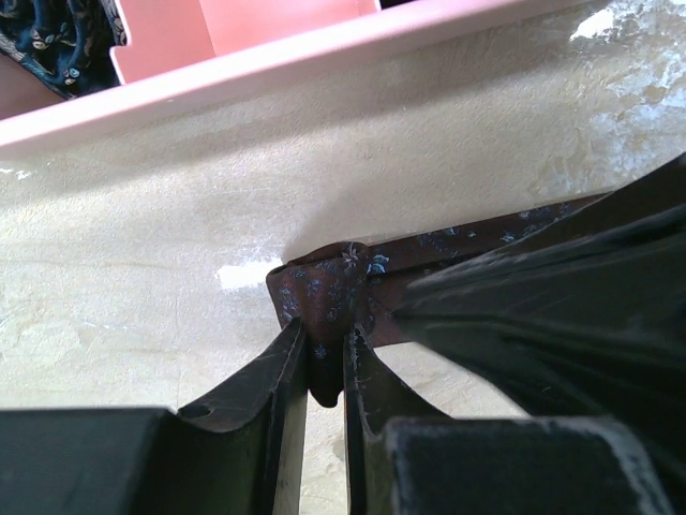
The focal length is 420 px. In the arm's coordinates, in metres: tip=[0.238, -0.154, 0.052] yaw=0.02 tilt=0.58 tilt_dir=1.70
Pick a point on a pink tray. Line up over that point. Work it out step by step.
Pink tray: pixel (227, 75)
Going straight down, the gripper lands at: (326, 330)
Gap right in the picture ~ -0.015 m
Gap up in the picture ~ 0.077 m
Picture right, in the arm's axes = (cos(yaw), sin(yaw)) = (cos(0.02), sin(0.02)) = (1.000, 0.020)
Picture up, in the arm's axes = (-sin(yaw), cos(yaw)) = (-0.020, 1.000)
Move = gap right * picture right + gap up * picture up = -0.015 * (1.000, 0.020) + 0.077 * (-0.020, 1.000) = (-0.017, 0.077) m
Target = tip + move = (0.238, -0.154) + (-0.017, 0.077) = (0.221, -0.077) m
Distance to move = sqrt((-0.017)**2 + 0.077**2) = 0.079 m
Already lined up (within 0.02 m)? 0.079 >= 0.02, so no
